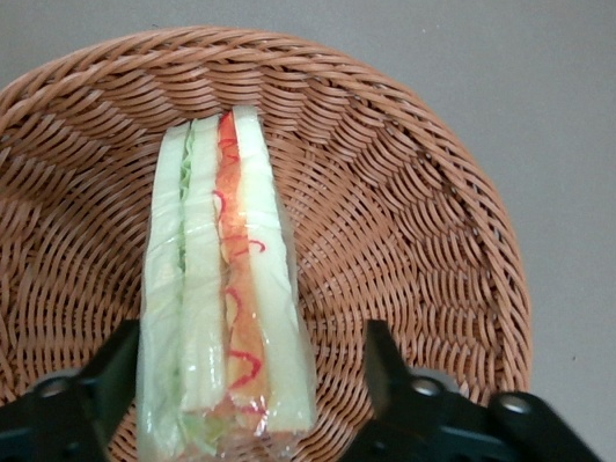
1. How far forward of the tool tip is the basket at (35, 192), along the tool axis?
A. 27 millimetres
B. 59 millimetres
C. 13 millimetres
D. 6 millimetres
B
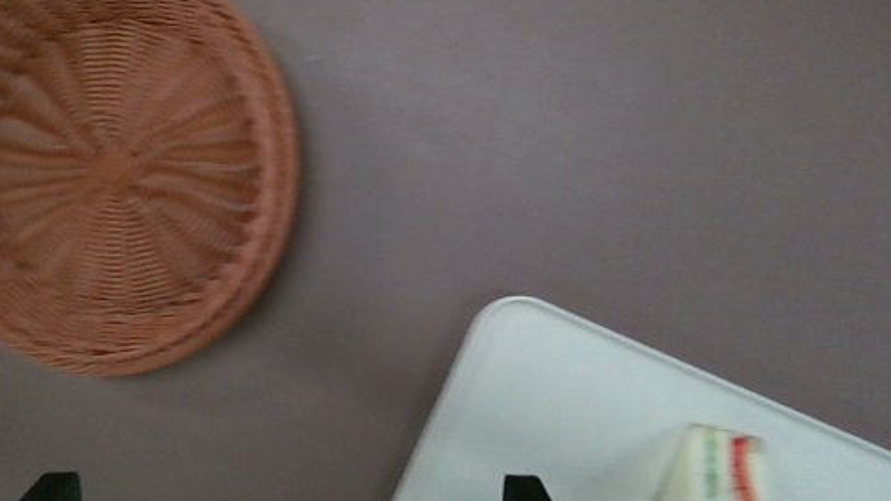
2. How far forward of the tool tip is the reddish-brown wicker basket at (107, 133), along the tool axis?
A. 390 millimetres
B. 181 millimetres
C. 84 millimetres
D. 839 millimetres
A
